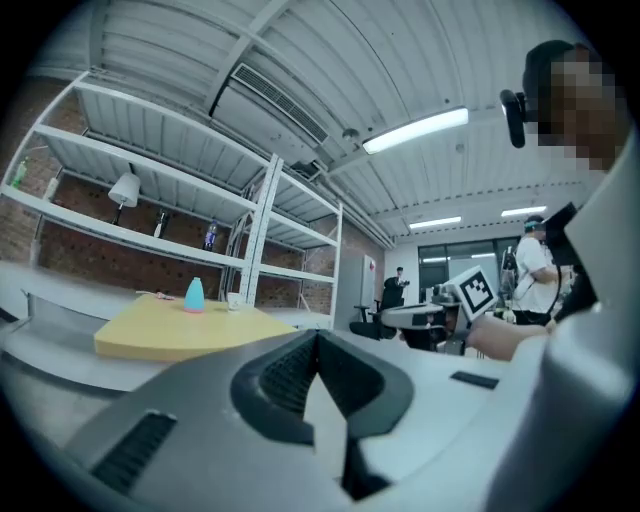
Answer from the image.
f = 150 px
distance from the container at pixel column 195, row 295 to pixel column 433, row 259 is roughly 5.57 metres
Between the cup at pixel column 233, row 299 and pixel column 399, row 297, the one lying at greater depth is pixel column 399, row 297.
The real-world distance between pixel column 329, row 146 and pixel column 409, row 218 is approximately 2.81 metres.
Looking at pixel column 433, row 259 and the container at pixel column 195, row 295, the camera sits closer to the container at pixel column 195, row 295.
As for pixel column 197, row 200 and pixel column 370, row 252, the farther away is pixel column 370, row 252.
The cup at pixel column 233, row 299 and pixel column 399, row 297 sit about 1.87 metres from each other.
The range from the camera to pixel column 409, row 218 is 3.56 metres.
